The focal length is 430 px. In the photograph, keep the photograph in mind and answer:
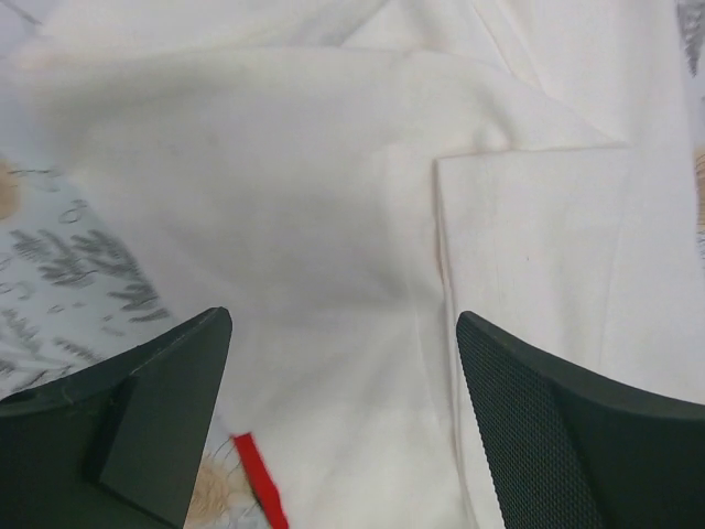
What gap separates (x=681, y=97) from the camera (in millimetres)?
191

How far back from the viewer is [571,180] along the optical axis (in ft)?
0.64

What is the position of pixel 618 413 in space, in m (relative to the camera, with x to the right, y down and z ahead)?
(0.040, 0.021, 0.063)

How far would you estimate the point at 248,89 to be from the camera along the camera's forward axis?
0.17 m

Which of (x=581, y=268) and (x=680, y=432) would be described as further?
(x=581, y=268)

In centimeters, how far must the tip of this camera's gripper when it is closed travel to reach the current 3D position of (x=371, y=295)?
4.8

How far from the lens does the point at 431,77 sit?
176mm

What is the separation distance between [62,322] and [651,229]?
27.1 cm

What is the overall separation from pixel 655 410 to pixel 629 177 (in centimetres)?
16.9

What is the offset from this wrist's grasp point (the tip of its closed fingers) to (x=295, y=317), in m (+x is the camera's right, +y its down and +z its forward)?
(-0.020, 0.004, 0.044)

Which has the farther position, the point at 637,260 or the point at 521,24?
the point at 637,260

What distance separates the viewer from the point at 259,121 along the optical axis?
172 millimetres

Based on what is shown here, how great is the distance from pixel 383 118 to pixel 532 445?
5.30 inches

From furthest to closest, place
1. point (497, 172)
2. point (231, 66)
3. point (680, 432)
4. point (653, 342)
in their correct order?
point (653, 342) → point (497, 172) → point (231, 66) → point (680, 432)

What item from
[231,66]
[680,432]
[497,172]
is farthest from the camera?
[497,172]

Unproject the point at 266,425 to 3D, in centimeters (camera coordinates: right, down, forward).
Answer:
(-3.7, 7.4, 20.2)

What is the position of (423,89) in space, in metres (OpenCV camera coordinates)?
(0.033, -0.074, 0.177)

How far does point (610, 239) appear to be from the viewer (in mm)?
203

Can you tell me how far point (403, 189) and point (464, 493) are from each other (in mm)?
158

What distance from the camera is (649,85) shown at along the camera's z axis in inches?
7.40

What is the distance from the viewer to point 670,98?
19.1 cm

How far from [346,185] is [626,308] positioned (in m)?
0.15

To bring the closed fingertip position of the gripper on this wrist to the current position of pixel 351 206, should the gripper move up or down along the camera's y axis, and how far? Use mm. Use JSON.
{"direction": "up", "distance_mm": 44}

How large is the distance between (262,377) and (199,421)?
0.07m

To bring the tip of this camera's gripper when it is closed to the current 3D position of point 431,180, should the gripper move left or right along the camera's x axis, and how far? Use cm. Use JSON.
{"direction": "right", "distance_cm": 3.9}

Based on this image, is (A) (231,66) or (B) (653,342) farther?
(B) (653,342)

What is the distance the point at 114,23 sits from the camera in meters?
0.16
